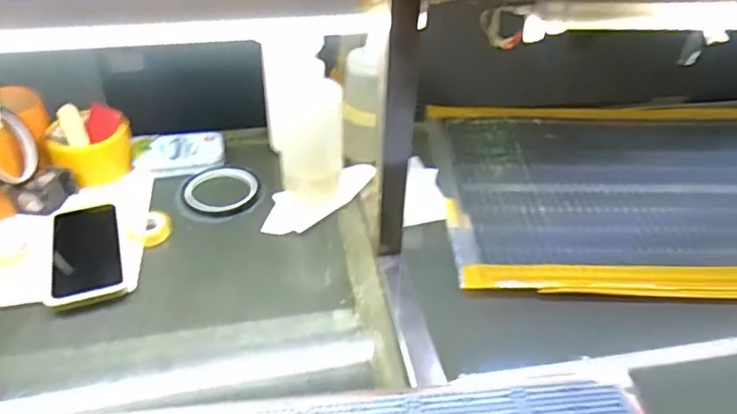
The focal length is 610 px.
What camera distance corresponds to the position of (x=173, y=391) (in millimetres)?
532

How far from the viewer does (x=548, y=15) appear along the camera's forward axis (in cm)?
51.7

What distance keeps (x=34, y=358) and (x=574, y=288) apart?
0.531 meters

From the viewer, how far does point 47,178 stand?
72.5cm

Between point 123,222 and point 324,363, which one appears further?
point 123,222

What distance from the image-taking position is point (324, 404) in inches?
20.55

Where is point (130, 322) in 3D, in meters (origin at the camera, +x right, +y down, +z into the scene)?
(-0.231, 0.112, 0.592)

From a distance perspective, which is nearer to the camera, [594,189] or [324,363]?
[324,363]

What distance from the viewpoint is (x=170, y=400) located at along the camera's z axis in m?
0.524

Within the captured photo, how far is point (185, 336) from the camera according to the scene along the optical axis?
1.917ft

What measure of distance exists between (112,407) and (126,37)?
1.181 ft

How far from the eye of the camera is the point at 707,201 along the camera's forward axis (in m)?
0.776

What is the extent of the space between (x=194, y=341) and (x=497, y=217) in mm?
370

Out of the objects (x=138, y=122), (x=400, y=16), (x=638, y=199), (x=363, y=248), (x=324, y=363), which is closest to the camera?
(x=400, y=16)

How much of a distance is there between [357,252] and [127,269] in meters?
0.242

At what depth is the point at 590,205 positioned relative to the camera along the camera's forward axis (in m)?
0.749

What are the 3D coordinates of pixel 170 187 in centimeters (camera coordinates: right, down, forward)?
(-24.1, -2.4, 74.2)

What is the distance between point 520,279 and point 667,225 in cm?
22.4

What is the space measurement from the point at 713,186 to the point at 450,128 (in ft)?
1.159

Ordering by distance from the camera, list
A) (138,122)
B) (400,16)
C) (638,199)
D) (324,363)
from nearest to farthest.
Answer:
(400,16), (324,363), (638,199), (138,122)

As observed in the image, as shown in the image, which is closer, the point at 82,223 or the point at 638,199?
the point at 82,223

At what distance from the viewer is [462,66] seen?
68.83 inches

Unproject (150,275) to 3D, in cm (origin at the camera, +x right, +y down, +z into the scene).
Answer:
(-22.7, 7.2, 63.5)
